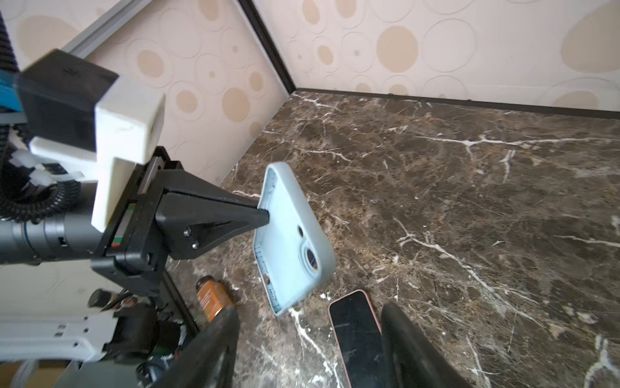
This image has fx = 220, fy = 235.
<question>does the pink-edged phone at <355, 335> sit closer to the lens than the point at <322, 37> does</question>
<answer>Yes</answer>
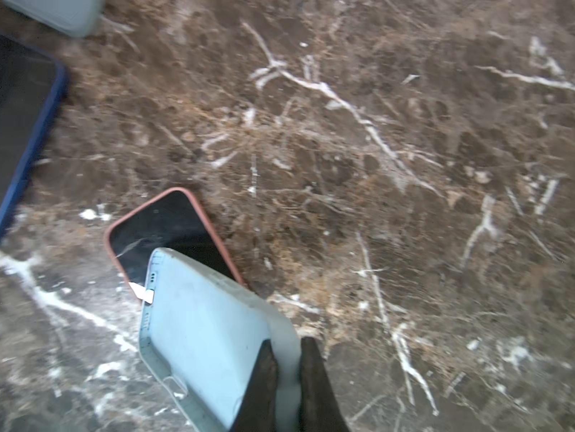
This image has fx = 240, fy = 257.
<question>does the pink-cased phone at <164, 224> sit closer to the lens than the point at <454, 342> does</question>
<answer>Yes</answer>
